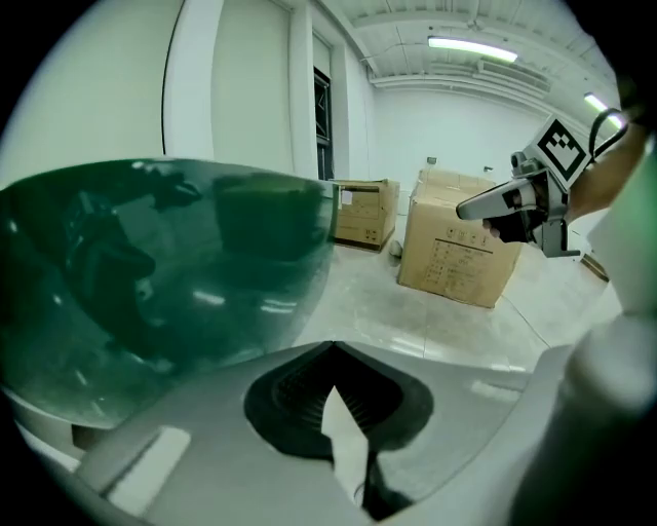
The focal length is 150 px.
- distance camera pixel 358,196
Answer in a sentence.
- Relative to the camera, pixel 358,196 sits at a depth of 1022 millimeters.
- What distance is there between pixel 425,282 and pixel 374,161? Answer in a sentence.
- Pixel 425,282 and pixel 374,161 sit about 2508 millimeters from each other.
- Let me know the depth of pixel 425,282. Answer in a sentence.
- Seen from the camera, pixel 425,282 lies at a depth of 728 millimeters.
